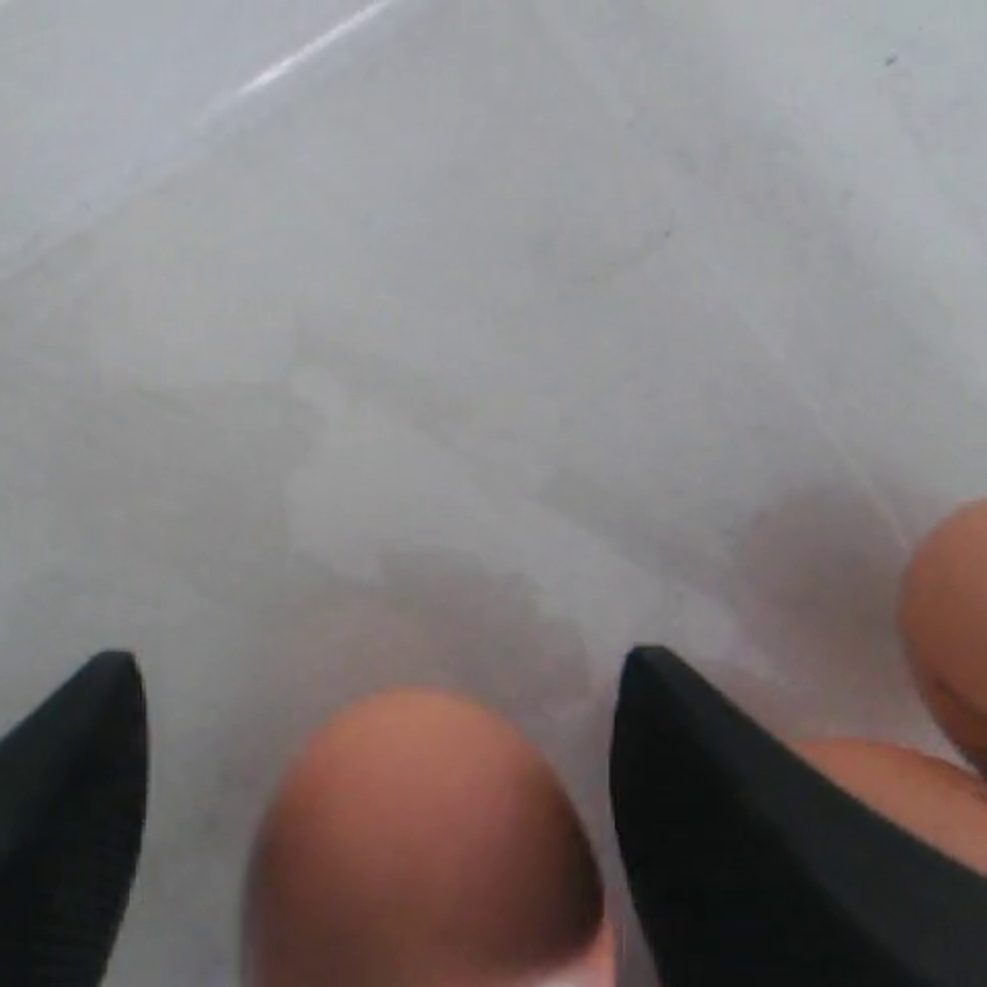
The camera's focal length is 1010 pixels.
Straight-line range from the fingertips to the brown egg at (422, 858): 21 mm.
